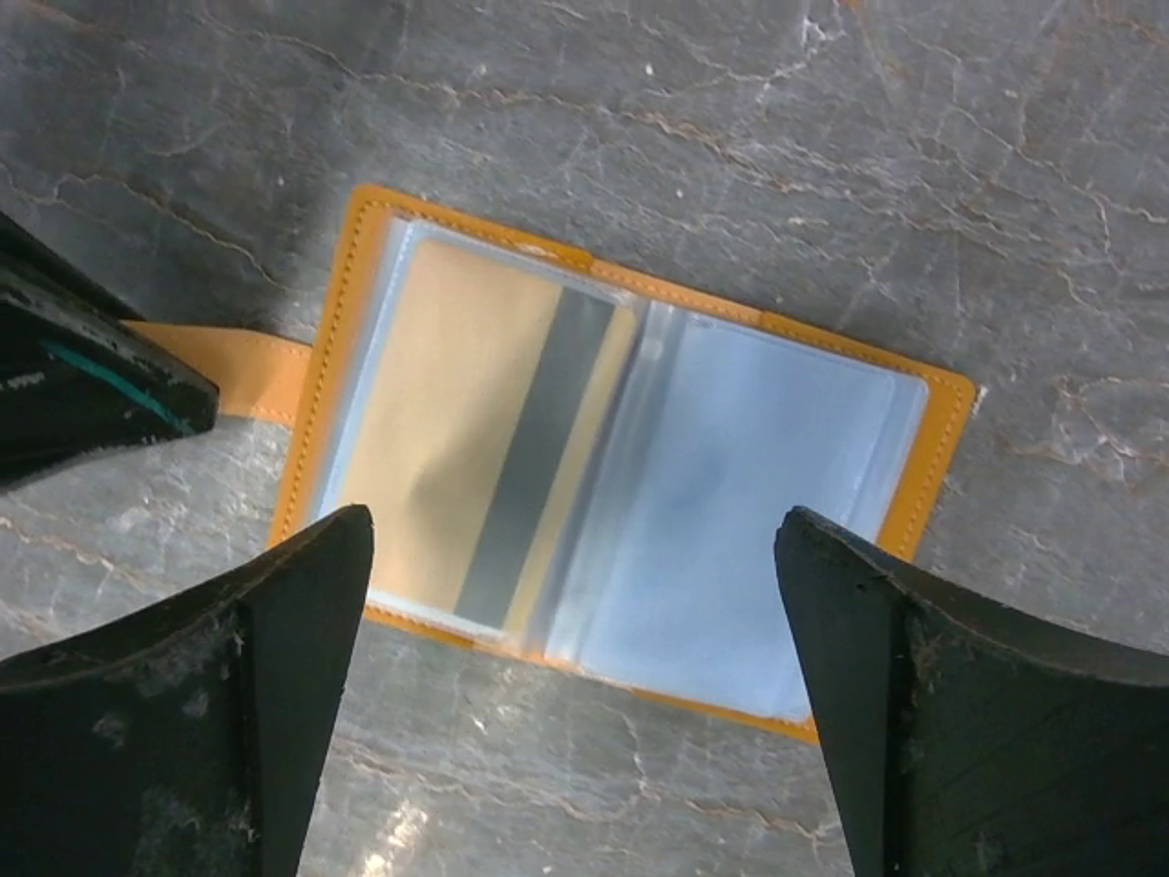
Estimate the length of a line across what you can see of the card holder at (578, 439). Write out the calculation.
Physical size ~ 10.0 cm
Edge pixels: (548, 662), (667, 283)
Size in the image = sqrt((667 - 548)**2 + (662 - 283)**2) = 397 px
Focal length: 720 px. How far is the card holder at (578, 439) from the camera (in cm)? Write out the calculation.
Distance from the camera = focal length * physical size / size in the image = 720 * 10.0 / 397 = 18.1 cm
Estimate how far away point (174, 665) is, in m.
0.08
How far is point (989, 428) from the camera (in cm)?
18.4
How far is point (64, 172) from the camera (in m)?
0.17
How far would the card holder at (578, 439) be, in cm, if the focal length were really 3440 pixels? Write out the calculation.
Distance from the camera = focal length * physical size / size in the image = 3440 * 10.0 / 397 = 86.6 cm
